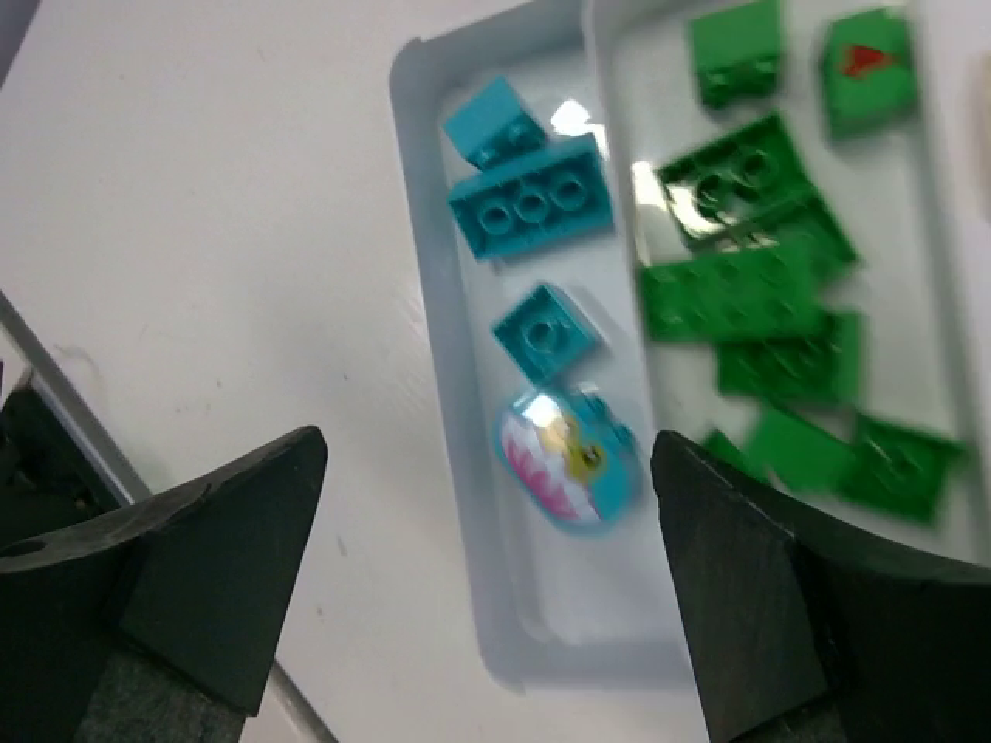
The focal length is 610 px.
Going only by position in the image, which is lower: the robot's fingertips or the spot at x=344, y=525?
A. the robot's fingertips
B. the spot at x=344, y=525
B. the spot at x=344, y=525

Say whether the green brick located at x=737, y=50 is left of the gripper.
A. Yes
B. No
B. No

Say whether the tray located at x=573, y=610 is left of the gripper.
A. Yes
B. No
B. No

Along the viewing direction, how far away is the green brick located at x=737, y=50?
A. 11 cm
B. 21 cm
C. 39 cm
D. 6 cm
B. 21 cm

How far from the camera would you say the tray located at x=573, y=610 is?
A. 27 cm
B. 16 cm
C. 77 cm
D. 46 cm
A. 27 cm

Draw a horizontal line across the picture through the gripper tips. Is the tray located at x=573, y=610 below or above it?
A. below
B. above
A. below

